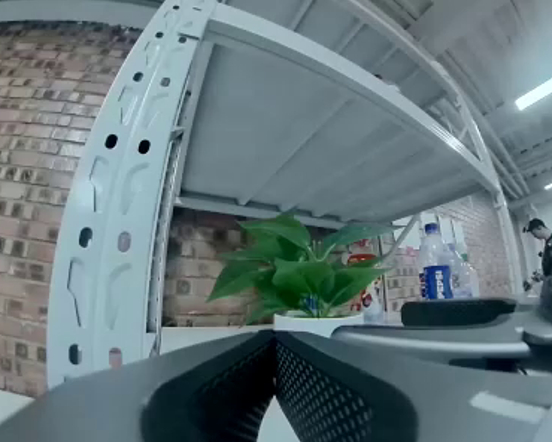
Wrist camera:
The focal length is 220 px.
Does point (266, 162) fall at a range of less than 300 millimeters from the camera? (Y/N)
N
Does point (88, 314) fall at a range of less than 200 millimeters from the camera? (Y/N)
Y
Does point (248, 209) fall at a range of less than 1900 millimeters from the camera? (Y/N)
Y
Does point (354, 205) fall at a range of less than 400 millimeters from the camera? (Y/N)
N
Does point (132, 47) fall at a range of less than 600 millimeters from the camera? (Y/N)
N
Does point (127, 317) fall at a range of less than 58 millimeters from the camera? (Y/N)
N
